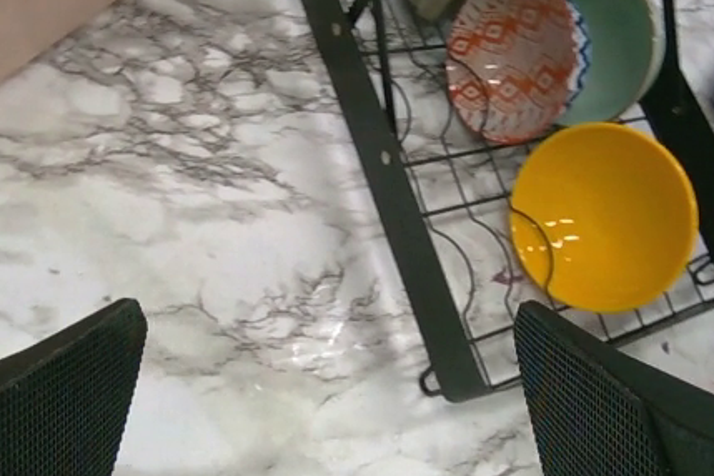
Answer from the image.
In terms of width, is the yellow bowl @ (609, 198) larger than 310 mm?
No.
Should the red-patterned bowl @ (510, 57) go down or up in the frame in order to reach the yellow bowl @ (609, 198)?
Down.
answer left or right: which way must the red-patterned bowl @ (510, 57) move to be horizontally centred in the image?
Left.
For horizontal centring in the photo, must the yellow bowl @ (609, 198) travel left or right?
Left.
